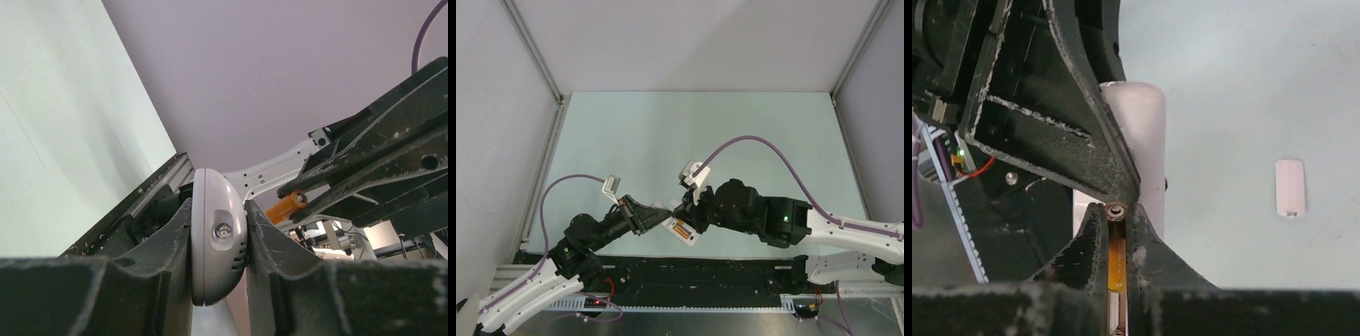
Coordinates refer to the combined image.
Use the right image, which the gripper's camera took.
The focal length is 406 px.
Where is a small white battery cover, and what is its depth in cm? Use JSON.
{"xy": [1289, 187], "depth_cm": 41.1}
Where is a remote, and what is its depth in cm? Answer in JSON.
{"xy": [1139, 125], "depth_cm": 17.4}
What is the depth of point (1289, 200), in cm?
40.7
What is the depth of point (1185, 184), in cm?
43.4
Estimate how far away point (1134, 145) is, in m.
0.174
